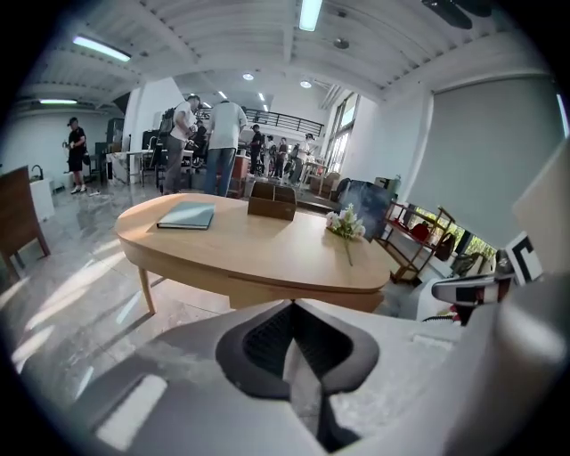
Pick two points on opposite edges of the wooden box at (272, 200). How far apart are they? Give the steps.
Physical size ≈ 17.9 cm
Edges: (250, 197), (296, 204)
Apparent size = √((296 - 250)² + (204 - 197)²) = 47 px
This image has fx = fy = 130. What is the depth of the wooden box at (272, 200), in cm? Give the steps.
Distance = focal length × physical size / apparent size = 130 × 17.9 / 47 = 49.5 cm
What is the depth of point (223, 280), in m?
0.246
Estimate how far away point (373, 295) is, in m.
0.281
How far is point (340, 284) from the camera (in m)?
0.271
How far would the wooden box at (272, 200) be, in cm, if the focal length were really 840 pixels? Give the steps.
Distance = focal length × physical size / apparent size = 840 × 17.9 / 47 = 319.9 cm
